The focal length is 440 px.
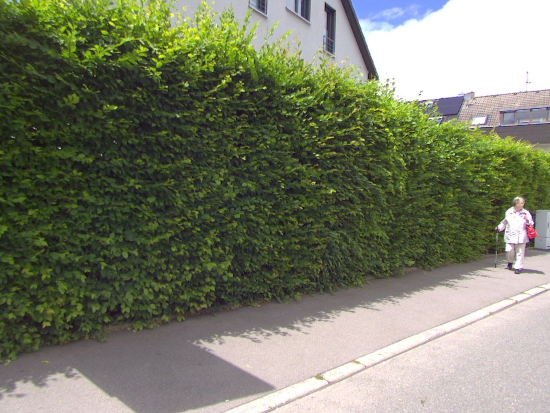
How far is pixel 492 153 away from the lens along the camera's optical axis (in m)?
12.2

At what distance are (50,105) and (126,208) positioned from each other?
3.85 feet

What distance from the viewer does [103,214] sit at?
419cm

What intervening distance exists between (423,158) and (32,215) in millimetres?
6824

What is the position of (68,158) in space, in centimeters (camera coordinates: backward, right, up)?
(-395, -194, 44)

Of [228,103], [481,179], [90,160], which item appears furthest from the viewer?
[481,179]

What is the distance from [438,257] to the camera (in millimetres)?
9836

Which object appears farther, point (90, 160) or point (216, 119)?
point (216, 119)

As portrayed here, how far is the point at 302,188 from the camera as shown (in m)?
6.13

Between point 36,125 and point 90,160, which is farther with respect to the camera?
point 90,160

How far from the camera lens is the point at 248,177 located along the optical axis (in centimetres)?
546

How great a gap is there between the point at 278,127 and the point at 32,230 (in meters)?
3.18

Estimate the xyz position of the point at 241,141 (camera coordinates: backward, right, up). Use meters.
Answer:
(-5.27, -0.41, 0.76)

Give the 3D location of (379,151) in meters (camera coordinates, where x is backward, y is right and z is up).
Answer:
(-7.27, 1.66, 0.86)

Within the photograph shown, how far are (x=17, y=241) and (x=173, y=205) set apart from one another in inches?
64.1

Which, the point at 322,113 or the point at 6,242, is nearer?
the point at 6,242

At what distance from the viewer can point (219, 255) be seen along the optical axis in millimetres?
5182

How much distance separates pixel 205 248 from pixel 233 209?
0.61m

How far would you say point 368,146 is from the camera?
22.9 feet

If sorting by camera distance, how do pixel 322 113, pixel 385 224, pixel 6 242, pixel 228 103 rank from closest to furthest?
pixel 6 242
pixel 228 103
pixel 322 113
pixel 385 224

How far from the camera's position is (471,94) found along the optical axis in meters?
38.7

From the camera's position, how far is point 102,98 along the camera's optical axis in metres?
4.01

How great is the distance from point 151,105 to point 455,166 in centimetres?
714
